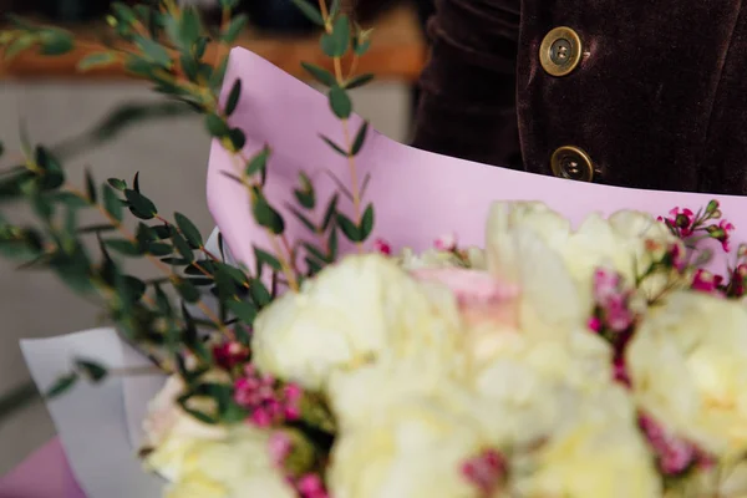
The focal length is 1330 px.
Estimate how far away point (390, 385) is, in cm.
58.4
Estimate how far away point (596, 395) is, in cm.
58.6
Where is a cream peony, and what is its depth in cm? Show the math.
Location: (352, 321)
Endpoints: (253, 344), (455, 301)
Size in pixels = √((455 − 253)² + (344 − 301)²) = 207 px
Real size ≈ 9.5 cm
Depth = focal length × real size ÷ size in pixels = 1330 × 9.5 ÷ 207 = 61.0 cm
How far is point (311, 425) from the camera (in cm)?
61.3
